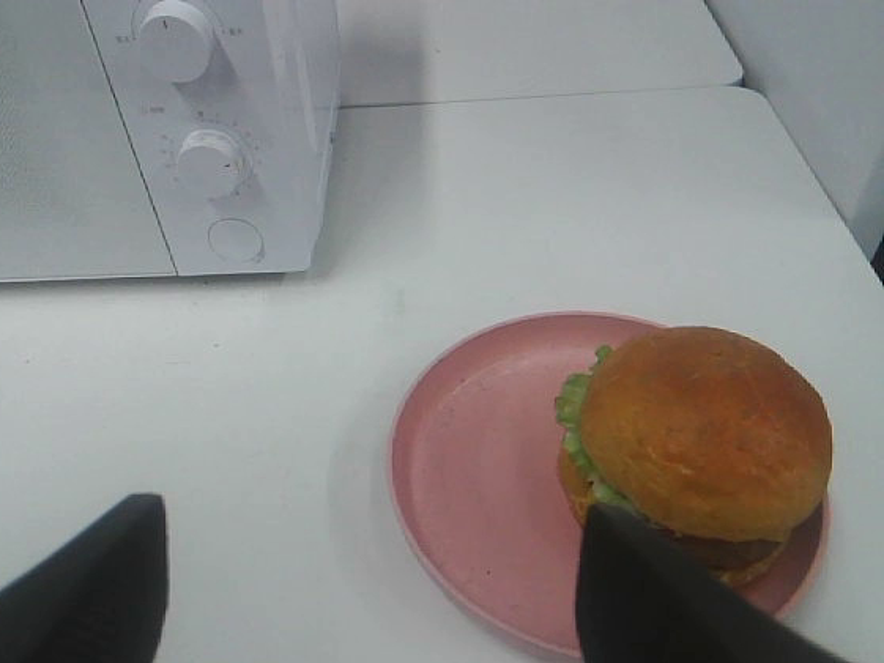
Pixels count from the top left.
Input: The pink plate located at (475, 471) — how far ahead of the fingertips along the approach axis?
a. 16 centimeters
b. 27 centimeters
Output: b
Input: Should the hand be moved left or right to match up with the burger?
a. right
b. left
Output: a
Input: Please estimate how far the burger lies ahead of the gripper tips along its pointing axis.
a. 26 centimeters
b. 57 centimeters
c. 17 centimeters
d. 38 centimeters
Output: c
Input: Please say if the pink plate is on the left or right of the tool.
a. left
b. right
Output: b
